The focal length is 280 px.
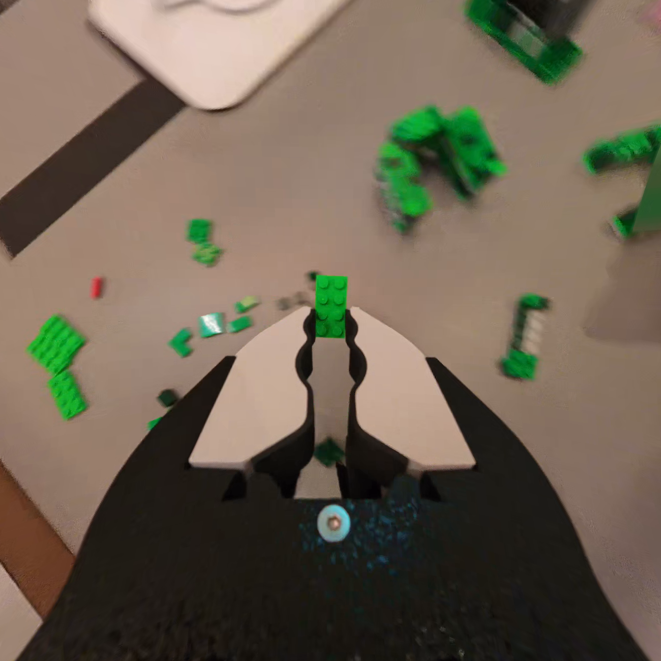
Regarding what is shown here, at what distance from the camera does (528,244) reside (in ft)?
0.672

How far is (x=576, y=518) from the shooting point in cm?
18.2

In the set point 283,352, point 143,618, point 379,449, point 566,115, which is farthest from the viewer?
point 566,115

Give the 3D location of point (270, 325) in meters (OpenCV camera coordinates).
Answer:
(-0.045, -0.004, 0.205)

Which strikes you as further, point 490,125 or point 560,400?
point 490,125

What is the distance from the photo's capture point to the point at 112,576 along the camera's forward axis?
0.151 feet

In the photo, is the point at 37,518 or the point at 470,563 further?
the point at 37,518

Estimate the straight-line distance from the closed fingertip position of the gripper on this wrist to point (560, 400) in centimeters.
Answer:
17.4

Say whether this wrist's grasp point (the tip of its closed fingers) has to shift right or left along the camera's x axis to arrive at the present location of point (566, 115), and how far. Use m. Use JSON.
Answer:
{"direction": "right", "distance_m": 0.183}

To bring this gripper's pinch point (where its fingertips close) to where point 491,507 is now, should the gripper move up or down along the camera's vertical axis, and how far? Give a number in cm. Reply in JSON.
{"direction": "down", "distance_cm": 4.4}

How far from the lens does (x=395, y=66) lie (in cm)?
22.6

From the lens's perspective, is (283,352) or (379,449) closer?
(379,449)

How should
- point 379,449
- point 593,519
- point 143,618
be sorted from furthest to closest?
point 593,519 → point 379,449 → point 143,618

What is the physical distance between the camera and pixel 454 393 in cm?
8.2

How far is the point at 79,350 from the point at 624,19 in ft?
1.645

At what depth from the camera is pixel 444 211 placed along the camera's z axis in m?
0.210

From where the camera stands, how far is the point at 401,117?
8.70 inches

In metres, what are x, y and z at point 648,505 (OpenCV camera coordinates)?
(0.207, 0.114, 0.181)

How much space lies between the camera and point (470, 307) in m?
0.201

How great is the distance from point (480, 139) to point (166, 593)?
0.803 feet

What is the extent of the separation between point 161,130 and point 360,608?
1.019ft

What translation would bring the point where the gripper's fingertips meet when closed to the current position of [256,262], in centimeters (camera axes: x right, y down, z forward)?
(-5.7, -4.3, 6.7)

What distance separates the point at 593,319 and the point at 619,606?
0.599ft

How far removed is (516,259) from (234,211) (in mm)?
216

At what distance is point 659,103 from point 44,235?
0.490 m

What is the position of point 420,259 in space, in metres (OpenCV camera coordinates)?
(0.067, -0.053, 0.207)

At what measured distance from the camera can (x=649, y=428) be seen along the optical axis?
0.611 feet
